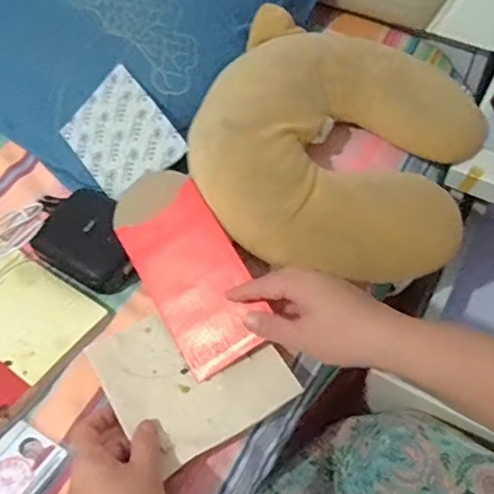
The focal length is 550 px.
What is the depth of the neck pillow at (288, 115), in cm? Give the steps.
Endpoints: (188, 130), (462, 231)
Actual span ~ 29.2 cm
Apparent span = sqrt((462 - 188)**2 + (231 - 130)**2) = 292 px
Distance = focal length * actual span / apparent span = 550 * 29.2 / 292 = 55.0 cm
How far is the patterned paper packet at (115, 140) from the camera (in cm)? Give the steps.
Endpoints: (102, 80), (170, 166)
Actual span ~ 11.0 cm
Apparent span = sqrt((170 - 102)**2 + (166 - 80)**2) = 110 px
Distance = focal length * actual span / apparent span = 550 * 11.0 / 110 = 55.0 cm
